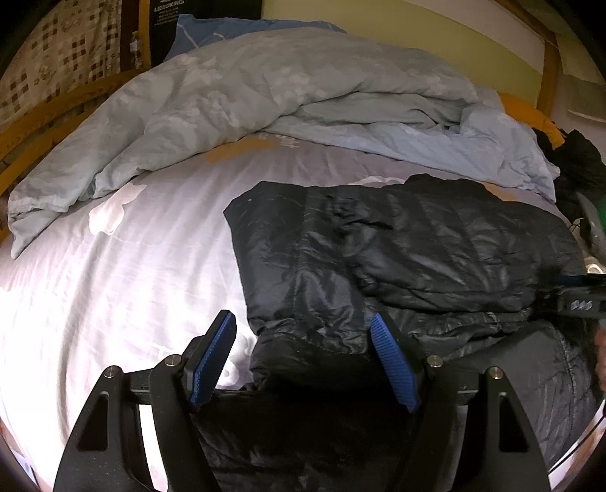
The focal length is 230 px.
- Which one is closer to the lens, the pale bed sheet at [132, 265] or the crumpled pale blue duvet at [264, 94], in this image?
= pale bed sheet
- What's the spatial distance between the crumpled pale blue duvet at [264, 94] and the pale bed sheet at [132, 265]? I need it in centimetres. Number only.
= 40.7
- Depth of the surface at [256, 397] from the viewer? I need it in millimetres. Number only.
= 96
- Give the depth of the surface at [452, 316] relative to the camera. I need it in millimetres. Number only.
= 123
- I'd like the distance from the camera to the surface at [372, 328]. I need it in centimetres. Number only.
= 10.9
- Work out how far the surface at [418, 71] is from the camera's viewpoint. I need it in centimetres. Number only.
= 43.1
